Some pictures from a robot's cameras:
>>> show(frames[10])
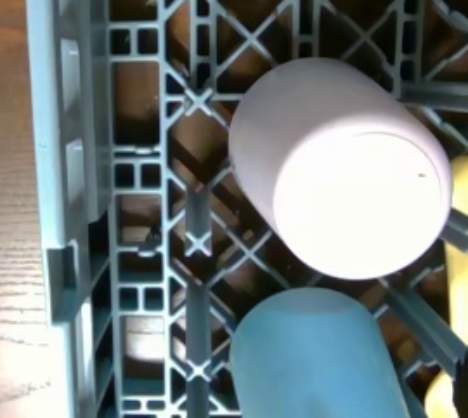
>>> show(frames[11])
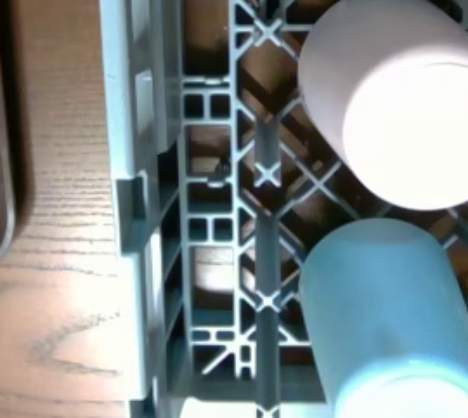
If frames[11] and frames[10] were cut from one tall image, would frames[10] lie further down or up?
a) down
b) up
b)
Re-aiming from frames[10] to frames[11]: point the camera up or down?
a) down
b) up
a)
